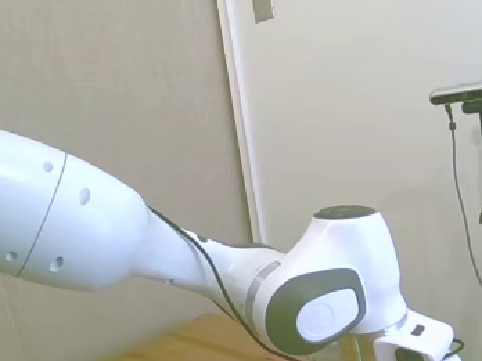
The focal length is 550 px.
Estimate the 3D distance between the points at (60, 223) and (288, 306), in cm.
21.7
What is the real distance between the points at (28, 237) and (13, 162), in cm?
5.6
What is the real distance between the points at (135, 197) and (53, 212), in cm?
7.1
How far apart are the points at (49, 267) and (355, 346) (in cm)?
32.7
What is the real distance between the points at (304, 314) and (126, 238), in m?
0.181
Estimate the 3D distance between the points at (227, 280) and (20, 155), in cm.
26.5
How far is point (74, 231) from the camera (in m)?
0.416
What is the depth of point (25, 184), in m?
0.405
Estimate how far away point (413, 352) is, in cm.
57.8
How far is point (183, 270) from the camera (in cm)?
59.0
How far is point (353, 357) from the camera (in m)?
0.613
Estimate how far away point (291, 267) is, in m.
0.545
